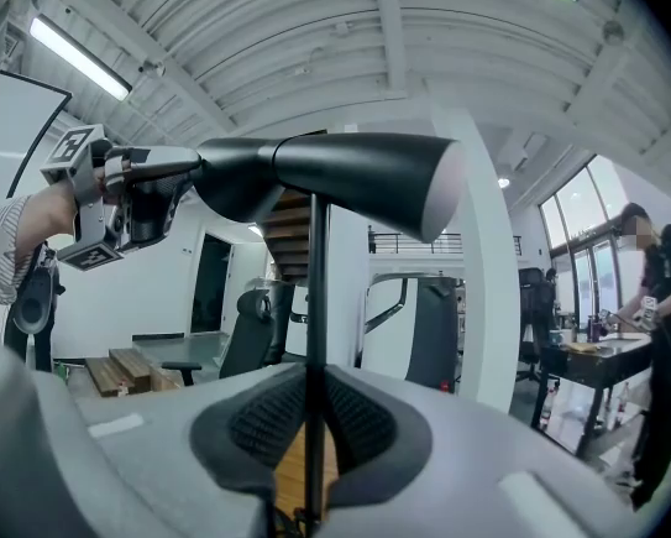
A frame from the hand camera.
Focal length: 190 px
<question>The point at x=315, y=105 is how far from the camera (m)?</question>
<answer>About 1.274 meters.</answer>
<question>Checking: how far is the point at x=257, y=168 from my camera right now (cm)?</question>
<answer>About 13.6 centimeters.</answer>
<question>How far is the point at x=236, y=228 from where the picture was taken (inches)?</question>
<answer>About 144.4 inches.</answer>
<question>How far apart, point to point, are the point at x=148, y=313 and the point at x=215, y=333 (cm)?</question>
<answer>About 143.7 centimeters.</answer>
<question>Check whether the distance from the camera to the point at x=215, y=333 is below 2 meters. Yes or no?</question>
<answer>No.</answer>
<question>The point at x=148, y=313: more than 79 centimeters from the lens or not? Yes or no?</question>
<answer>Yes.</answer>
